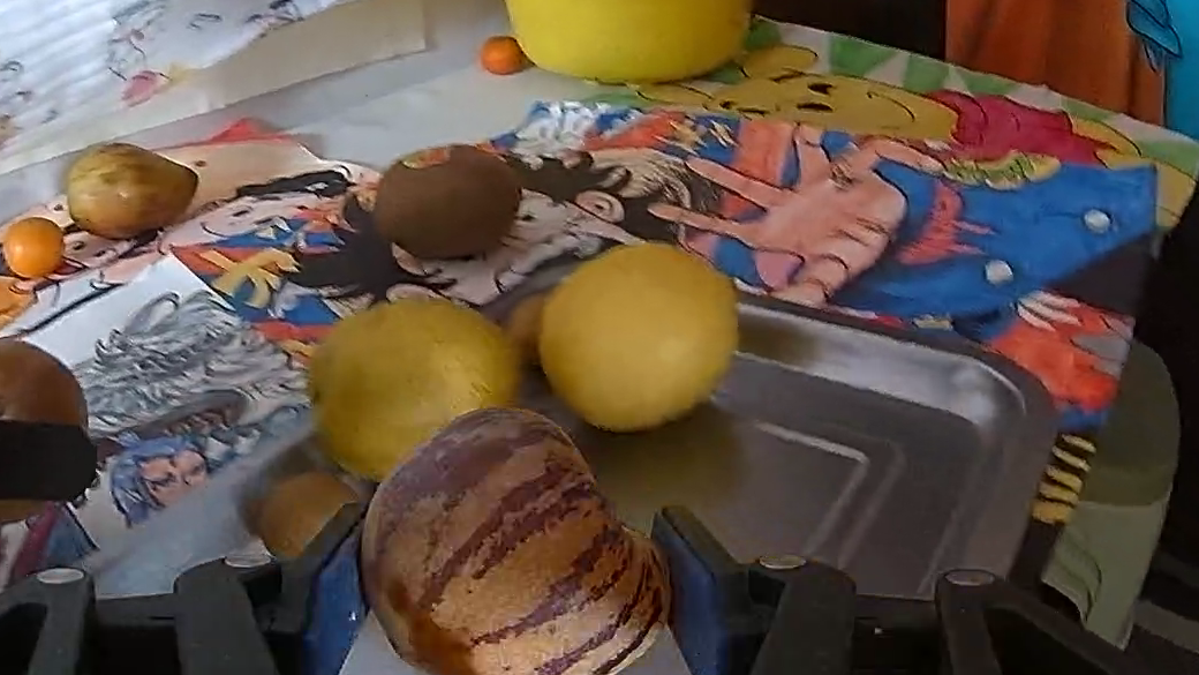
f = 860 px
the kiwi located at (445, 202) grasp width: 65 mm
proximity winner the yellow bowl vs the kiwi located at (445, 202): the kiwi
